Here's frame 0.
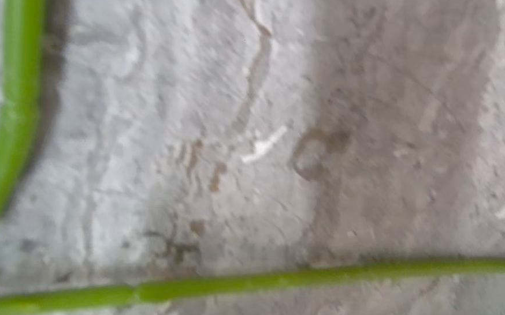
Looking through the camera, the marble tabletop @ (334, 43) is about 8.9 centimeters away.
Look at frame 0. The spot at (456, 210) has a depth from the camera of 12.6 centimeters.
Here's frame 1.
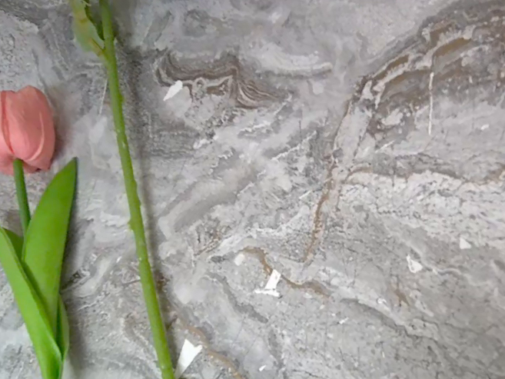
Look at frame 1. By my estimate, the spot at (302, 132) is 23.7 centimeters from the camera.
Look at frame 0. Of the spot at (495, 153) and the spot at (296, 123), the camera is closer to the spot at (296, 123).
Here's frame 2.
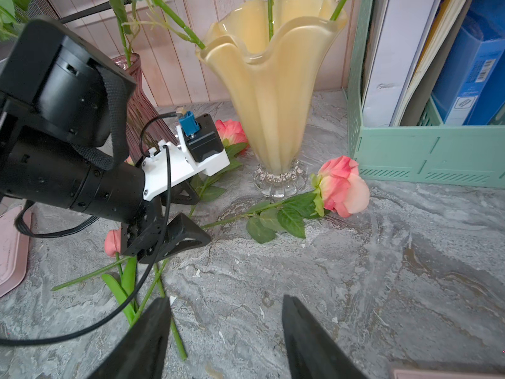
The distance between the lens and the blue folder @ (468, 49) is 24.2 centimeters.
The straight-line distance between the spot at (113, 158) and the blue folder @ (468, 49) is 35.9 centimeters.
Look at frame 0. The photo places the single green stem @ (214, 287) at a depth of 11.6 centimeters.
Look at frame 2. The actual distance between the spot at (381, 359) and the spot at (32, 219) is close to 68.5 centimeters.
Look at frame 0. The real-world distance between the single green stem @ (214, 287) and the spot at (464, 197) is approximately 8.7 centimeters.
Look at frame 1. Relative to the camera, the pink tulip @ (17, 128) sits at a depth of 29.7 centimeters.
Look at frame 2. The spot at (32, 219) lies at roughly 44.1 centimeters from the camera.
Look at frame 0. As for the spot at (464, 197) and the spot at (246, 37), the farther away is the spot at (464, 197).
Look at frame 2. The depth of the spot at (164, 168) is 20.9 centimeters.
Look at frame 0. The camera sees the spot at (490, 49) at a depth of 9.8 centimeters.
